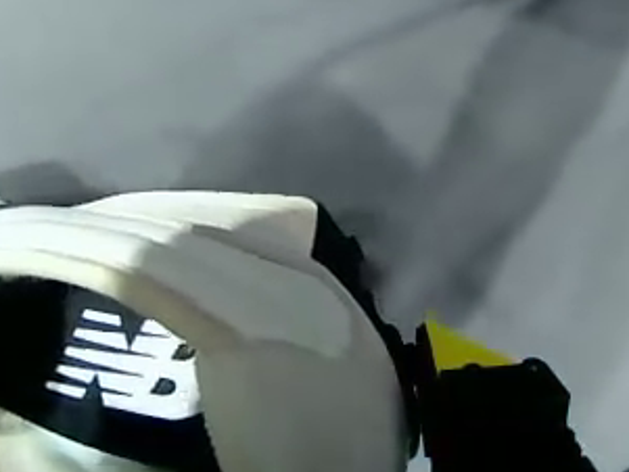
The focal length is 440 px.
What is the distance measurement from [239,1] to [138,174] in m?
0.135

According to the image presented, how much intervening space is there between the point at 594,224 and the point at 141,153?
0.337m

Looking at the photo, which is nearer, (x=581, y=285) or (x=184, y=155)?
(x=184, y=155)

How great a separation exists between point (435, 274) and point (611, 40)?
27.4cm

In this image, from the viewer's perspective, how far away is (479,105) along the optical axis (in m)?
0.291

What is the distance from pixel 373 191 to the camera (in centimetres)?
28.2

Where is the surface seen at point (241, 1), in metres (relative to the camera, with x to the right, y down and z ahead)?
(-0.057, -0.158, 0.274)

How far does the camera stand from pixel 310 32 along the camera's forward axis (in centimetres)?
27.9

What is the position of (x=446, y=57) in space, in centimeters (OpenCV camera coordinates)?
(9.2, -12.8, 28.9)

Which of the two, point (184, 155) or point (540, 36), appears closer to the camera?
point (184, 155)

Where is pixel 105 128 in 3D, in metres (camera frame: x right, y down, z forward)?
(-0.141, -0.064, 0.265)

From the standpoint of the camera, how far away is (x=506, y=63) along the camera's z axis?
0.294 meters

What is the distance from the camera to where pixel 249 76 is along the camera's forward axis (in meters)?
0.275

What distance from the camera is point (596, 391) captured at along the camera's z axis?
30.1 centimetres

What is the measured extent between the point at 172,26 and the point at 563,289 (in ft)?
1.125

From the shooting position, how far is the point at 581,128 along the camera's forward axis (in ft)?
0.987

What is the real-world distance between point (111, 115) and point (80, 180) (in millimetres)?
47

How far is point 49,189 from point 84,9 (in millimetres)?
129

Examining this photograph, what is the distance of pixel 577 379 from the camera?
11.76 inches

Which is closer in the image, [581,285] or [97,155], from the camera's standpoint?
[97,155]

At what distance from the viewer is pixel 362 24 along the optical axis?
0.283 meters
